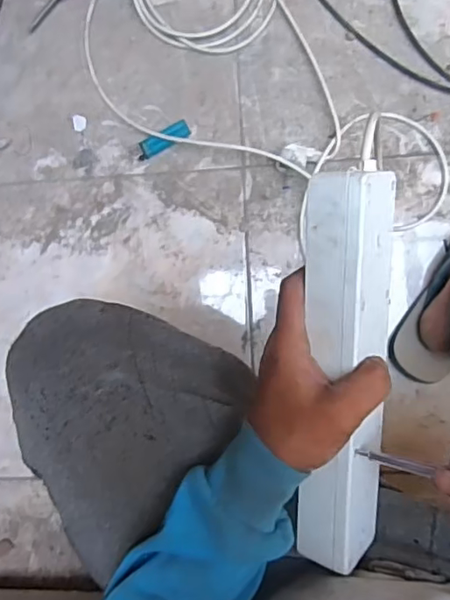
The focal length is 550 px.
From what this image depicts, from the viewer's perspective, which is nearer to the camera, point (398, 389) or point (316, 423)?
point (316, 423)

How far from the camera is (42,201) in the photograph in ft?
2.42

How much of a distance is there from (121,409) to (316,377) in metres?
0.13

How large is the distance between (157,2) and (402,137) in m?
0.37

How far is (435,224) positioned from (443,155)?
8.9 cm

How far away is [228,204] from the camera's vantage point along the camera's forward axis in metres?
0.72

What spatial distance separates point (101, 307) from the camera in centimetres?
38.9

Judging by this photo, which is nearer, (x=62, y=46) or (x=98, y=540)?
(x=98, y=540)

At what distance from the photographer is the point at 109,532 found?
38.7cm

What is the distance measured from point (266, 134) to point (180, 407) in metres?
0.45

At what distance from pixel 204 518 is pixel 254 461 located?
0.05 m

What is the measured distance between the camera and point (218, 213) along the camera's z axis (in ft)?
2.37

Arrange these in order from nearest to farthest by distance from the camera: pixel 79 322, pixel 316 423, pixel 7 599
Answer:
1. pixel 316 423
2. pixel 79 322
3. pixel 7 599

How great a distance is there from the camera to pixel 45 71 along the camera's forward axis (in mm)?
736

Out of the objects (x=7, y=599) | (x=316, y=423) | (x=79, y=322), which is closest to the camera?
(x=316, y=423)

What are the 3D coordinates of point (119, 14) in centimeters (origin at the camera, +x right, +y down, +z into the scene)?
(-14.3, -38.7, 73.2)

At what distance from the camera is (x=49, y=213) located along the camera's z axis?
2.426 feet

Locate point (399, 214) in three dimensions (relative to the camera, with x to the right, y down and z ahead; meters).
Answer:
(0.220, -0.108, 0.699)

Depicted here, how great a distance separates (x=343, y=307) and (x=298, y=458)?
0.314 feet

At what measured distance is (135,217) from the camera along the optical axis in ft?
2.40

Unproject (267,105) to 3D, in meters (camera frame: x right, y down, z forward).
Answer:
(0.056, -0.256, 0.720)

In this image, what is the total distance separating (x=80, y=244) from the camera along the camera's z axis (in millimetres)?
738

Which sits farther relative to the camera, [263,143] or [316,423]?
[263,143]
